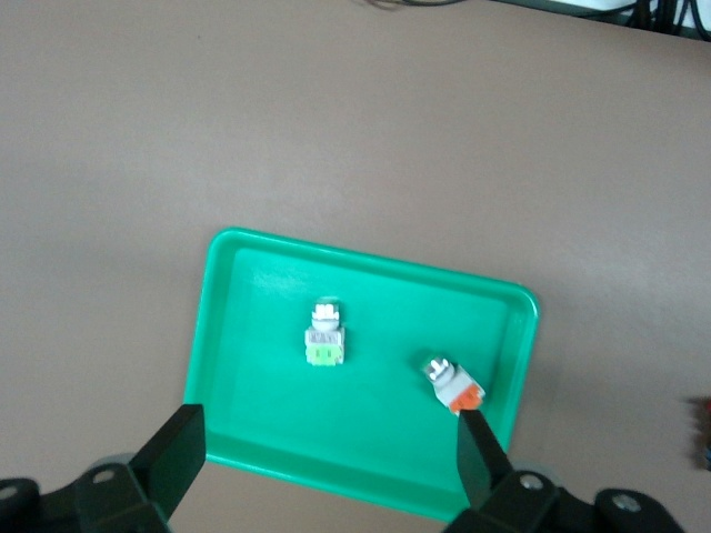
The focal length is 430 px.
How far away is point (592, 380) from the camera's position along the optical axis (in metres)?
0.439

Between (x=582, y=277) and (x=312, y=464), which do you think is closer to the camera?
(x=582, y=277)

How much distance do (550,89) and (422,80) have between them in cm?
12.6

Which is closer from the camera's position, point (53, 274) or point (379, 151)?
point (379, 151)

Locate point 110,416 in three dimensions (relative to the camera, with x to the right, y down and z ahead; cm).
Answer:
(-28.7, 16.8, 49.3)

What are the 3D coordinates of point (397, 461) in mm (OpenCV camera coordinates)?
(41, 206, 465)

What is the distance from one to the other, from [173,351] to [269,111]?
28.2cm

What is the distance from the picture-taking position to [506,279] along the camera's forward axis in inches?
17.31

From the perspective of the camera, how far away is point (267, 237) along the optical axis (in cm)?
44.0

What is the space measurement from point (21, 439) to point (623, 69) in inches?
30.35

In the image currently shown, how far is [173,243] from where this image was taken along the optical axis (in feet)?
1.542

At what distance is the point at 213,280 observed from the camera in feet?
1.476

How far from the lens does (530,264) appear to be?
17.17 inches

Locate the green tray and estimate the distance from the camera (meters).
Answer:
[377, 433], 0.464 meters

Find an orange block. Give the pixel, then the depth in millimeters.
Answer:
(457, 384), 423 millimeters

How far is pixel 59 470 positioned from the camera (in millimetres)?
503

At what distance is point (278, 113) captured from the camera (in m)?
0.449

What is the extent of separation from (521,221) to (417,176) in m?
0.115

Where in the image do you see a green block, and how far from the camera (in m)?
[324,337], 0.431 m
